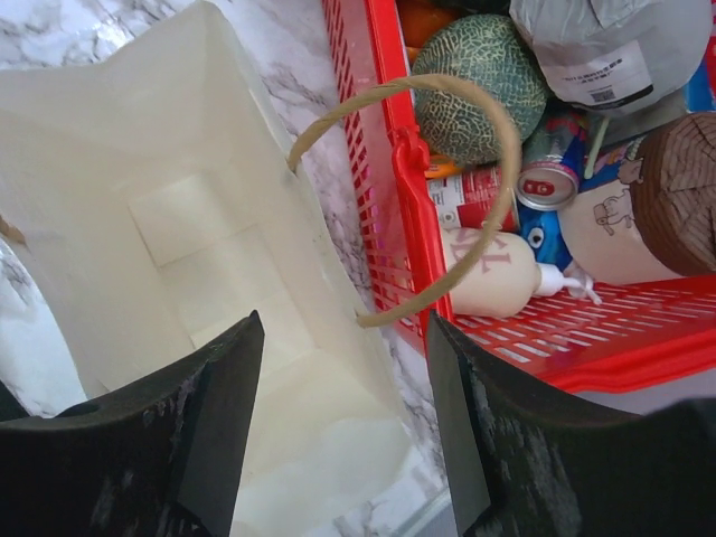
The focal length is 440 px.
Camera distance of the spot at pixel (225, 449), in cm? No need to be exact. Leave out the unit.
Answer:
11
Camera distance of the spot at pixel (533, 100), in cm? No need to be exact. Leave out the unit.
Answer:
34
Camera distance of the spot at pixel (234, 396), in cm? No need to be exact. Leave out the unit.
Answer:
11
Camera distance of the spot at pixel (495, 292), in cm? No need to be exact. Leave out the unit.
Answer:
37
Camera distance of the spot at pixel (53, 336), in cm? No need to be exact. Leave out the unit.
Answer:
40
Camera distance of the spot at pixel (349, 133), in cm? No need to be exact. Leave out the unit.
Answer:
43
